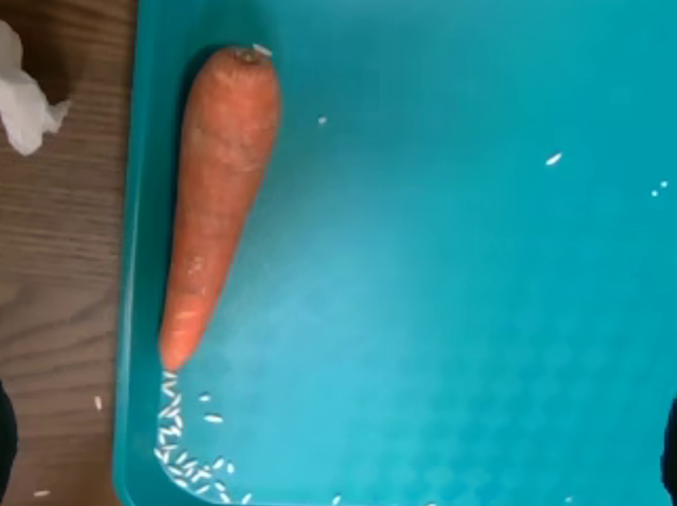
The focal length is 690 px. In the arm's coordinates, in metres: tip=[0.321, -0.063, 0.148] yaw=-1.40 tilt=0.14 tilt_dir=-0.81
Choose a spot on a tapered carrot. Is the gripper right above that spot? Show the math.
Tapered carrot: pixel (235, 108)
Spot straight below the gripper: (287, 106)
Gap right in the image ≈ -0.017 m
Gap up in the image ≈ 0.008 m
Image right, in the arm's axes = (cos(yaw), sin(yaw)) = (cos(-1.40), sin(-1.40)) = (0.170, -0.985)
Image up, in the arm's axes = (-sin(yaw), cos(yaw)) = (0.985, 0.170)
Move = gap right * image right + gap up * image up = -0.017 * (0.170, -0.985) + 0.008 * (0.985, 0.170) = (0.005, 0.018) m
Goal = tip + move = (0.321, -0.063) + (0.005, 0.018) = (0.326, -0.045) m
Length of the move = sqrt(0.005^2 + 0.018^2) = 0.019 m
Lined up (within 0.02 m)? 0.019 < 0.02, so yes
